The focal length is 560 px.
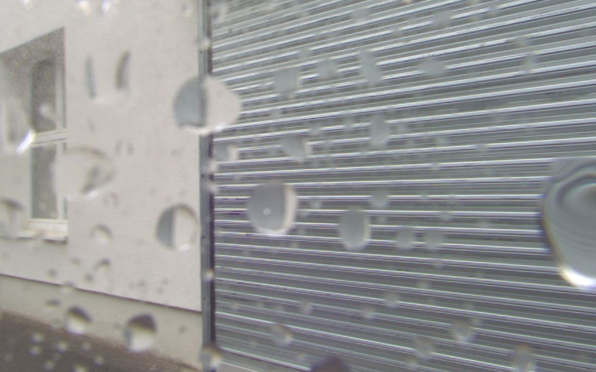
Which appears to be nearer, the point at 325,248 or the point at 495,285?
the point at 495,285

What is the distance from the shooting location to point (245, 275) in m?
4.38

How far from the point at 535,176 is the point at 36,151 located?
667 centimetres

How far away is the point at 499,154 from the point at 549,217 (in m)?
0.41

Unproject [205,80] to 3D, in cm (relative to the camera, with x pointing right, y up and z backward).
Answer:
(-78, 85, -470)

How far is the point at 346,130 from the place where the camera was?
12.7ft

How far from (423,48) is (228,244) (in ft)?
6.81

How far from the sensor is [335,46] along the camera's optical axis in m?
3.92

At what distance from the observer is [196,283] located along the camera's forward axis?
4.72 metres

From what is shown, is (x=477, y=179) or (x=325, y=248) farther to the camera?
(x=325, y=248)

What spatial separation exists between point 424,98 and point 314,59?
2.79 feet

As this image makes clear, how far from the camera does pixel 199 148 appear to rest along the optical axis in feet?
15.5

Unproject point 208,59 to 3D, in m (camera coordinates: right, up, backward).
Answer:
(-0.75, 1.02, -4.68)

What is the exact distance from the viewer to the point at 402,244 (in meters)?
3.63

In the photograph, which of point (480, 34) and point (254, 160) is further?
point (254, 160)

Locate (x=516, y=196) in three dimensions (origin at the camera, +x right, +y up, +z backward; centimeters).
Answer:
(117, -5, -324)

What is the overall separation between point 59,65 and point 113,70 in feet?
6.08

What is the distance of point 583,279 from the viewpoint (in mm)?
3049

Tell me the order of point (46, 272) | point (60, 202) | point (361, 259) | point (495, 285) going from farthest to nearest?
point (60, 202)
point (46, 272)
point (361, 259)
point (495, 285)

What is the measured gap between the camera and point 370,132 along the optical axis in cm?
376

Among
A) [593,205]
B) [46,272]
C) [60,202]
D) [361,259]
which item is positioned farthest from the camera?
[60,202]

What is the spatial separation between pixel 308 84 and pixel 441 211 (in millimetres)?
1275

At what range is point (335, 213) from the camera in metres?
3.89
